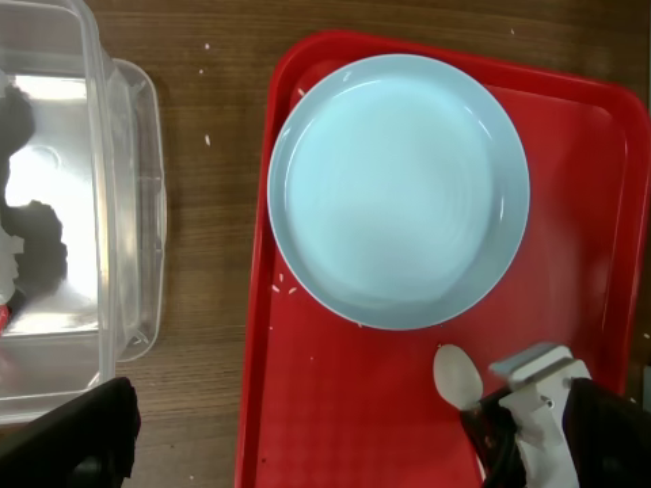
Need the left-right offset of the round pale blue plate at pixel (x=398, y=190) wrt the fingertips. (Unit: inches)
right by 1.2 inches

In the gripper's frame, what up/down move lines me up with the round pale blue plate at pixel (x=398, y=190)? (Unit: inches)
down by 1.2 inches

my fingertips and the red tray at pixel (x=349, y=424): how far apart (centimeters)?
24.9 centimeters

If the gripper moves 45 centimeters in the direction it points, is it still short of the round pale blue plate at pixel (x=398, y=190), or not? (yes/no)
no

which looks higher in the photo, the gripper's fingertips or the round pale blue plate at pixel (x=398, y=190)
the round pale blue plate at pixel (x=398, y=190)

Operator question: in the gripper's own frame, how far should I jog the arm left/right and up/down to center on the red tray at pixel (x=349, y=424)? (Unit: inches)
left by 0.1 inches, down by 7.4 inches

